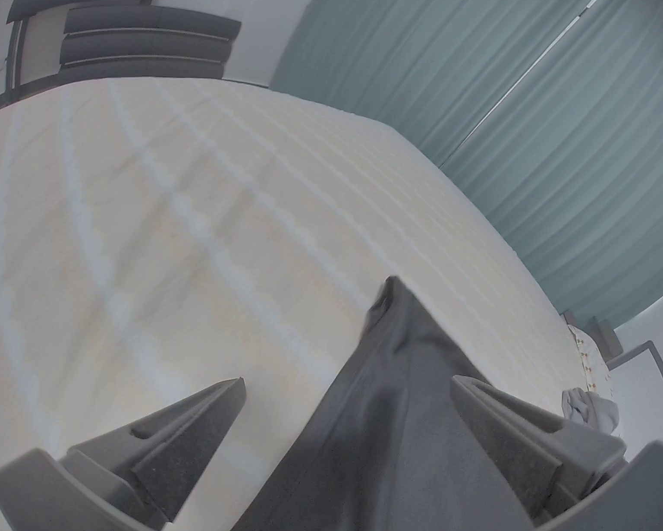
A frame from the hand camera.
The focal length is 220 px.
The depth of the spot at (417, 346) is 184 mm.
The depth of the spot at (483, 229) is 701 mm.
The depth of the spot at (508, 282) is 502 mm.
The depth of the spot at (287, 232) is 204 mm.
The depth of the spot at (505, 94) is 832 mm.
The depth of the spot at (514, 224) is 1086 mm.
